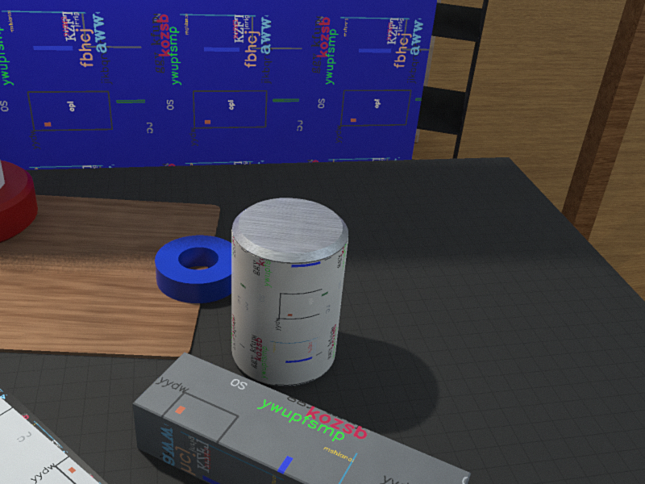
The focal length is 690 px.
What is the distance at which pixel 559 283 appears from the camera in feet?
1.948

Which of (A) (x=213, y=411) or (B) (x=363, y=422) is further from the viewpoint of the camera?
(B) (x=363, y=422)

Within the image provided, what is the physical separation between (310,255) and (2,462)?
202 millimetres

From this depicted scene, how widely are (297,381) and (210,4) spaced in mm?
670

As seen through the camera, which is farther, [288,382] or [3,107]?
[3,107]

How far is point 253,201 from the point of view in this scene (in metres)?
0.674

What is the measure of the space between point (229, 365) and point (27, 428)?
13.9 cm

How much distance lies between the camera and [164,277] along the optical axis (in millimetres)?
527

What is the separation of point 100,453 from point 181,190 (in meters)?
0.324

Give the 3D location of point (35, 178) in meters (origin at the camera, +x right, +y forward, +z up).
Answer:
(-0.284, 0.679, 0.063)

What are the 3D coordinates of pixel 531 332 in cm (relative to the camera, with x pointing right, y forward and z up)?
(16.3, 53.5, -7.1)

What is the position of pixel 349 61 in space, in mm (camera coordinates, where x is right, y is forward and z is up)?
(41, 1046, 275)

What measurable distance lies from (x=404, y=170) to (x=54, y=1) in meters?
0.535

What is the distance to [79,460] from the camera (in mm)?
386

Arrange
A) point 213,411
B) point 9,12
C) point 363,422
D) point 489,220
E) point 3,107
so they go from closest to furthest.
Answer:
point 213,411, point 363,422, point 489,220, point 9,12, point 3,107

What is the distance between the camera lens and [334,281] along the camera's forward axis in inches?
16.99

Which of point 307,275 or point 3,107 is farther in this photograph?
point 3,107

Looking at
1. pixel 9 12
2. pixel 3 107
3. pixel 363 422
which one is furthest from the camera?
pixel 3 107

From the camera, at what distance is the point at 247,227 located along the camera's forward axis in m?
0.427

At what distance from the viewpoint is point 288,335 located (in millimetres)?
437

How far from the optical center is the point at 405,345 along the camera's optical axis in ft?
1.677

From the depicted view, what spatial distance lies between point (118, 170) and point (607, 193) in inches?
84.22

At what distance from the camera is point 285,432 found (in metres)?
0.383
